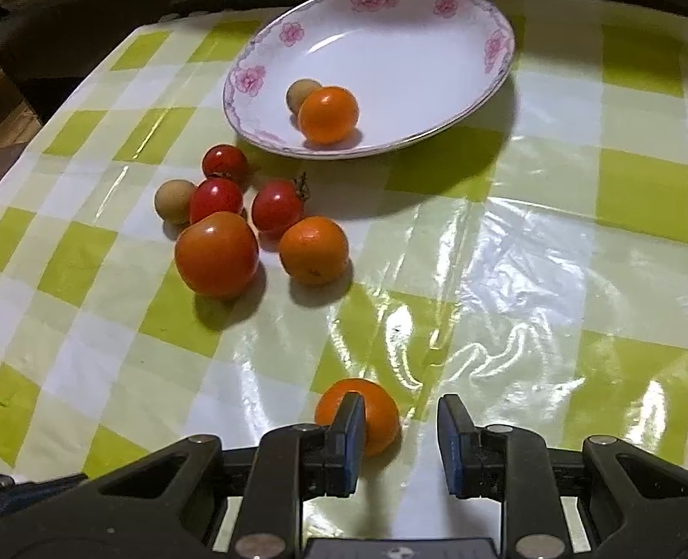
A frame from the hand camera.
Say the depth of the spot at <35, 393>. Round it.
Answer:
roughly 24 centimeters
Tell me the distance from the viewpoint to the spot at <625, 532>. Round it.
Answer:
roughly 5 centimeters
The spot at <598, 162> is how far from the camera? Round it.
Answer:
roughly 22 centimeters
Work out how far the spot at <312, 349> is from the camera's viewpoint. Round it.
Answer:
roughly 22 centimeters
